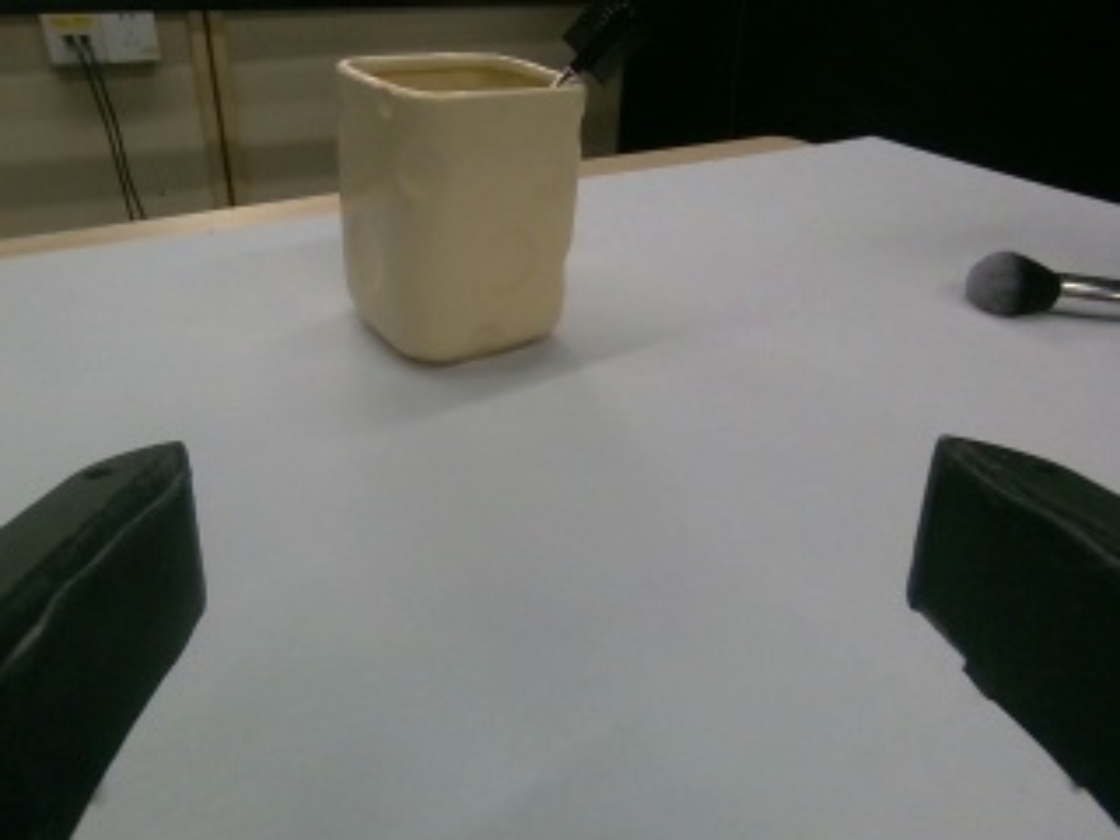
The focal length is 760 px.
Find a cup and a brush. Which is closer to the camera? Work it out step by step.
Cup: at (463, 201), depth ≈ 27.8 cm
Brush: at (1086, 295), depth ≈ 38.0 cm
Compare the depths: 27.8 < 38.0
Answer: cup
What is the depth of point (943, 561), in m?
0.09
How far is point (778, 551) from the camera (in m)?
0.24
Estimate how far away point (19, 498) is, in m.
0.24
